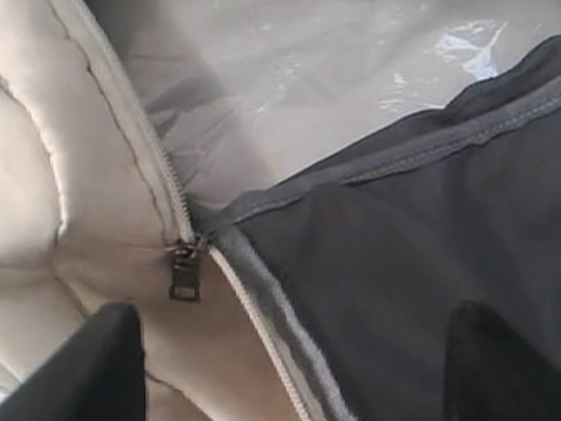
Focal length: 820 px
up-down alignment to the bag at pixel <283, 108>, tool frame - 5.6 cm down.
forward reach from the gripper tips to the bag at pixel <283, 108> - 29.0 cm.
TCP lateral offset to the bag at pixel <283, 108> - 0.2 cm left.
